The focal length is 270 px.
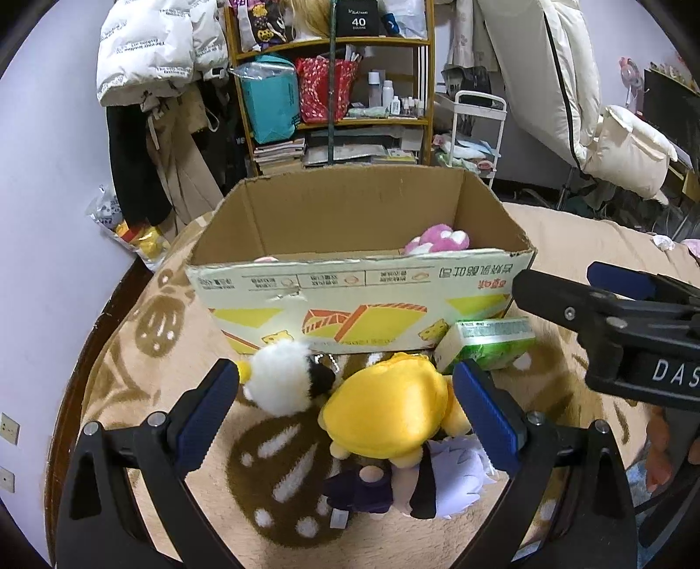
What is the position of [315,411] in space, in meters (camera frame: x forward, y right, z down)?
(0.201, -0.025, 0.102)

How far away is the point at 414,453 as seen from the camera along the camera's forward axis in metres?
0.128

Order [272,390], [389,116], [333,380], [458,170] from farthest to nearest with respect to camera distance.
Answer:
[389,116]
[458,170]
[333,380]
[272,390]

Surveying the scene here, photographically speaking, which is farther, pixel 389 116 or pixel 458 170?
pixel 389 116

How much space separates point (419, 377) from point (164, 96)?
3.195 feet

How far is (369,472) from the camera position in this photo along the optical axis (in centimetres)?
13.1

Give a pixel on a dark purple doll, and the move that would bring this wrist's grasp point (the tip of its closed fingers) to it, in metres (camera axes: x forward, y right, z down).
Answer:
[363, 489], offset (-0.001, 0.011, 0.090)

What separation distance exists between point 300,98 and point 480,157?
2.166ft

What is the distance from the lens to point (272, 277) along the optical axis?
0.160 m

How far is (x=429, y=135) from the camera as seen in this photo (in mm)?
850

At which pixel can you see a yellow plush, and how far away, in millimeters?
(389, 409), 138 millimeters

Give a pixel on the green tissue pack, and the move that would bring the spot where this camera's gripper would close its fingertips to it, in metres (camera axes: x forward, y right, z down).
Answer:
(486,341), offset (0.042, 0.100, 0.005)

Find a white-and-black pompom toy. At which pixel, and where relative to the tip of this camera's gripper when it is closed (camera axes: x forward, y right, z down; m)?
(282, 379), offset (0.043, -0.043, 0.030)

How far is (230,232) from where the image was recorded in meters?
0.230

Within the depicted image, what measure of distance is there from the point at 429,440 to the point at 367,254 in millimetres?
228

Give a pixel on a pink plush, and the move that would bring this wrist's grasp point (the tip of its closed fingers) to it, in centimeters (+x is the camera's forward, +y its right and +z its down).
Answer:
(438, 238), offset (12.3, 9.1, -8.1)

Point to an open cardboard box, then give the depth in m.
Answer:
(358,288), 0.168 m

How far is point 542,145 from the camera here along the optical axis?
3.343 feet

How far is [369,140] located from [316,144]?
0.208 m

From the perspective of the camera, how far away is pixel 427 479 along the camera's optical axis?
122mm

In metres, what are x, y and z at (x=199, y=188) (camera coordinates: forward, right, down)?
(0.861, -0.550, -0.362)

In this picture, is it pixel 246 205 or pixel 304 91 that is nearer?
pixel 246 205

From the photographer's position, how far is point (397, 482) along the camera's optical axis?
0.130 meters
